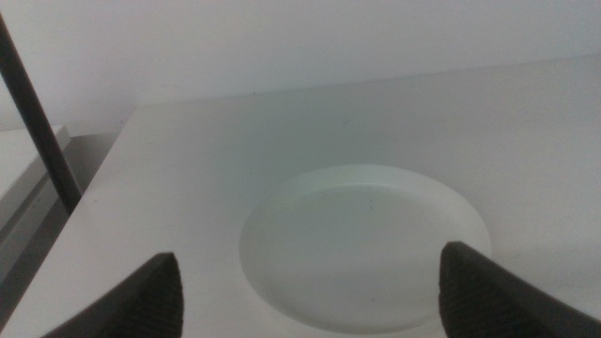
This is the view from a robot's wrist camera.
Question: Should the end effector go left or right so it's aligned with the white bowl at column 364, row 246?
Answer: right

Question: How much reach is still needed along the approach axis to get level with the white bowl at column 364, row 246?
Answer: 19.5 centimetres

